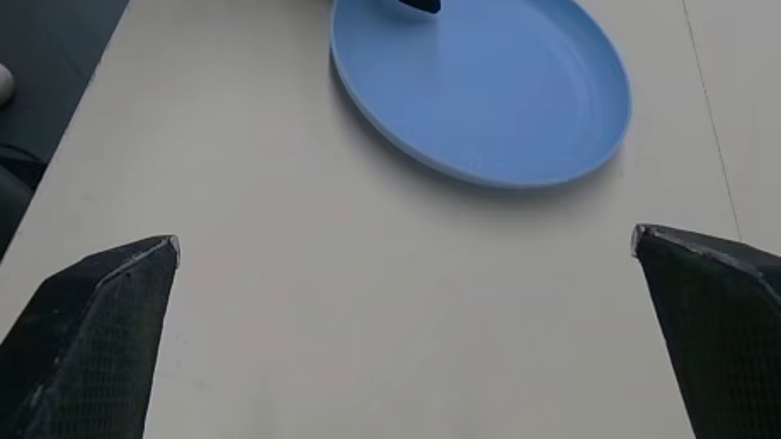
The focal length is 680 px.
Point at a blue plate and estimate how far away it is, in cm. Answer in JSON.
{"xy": [482, 65], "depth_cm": 41.2}
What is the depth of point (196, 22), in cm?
40.0
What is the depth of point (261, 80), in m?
0.39
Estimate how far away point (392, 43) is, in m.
0.40
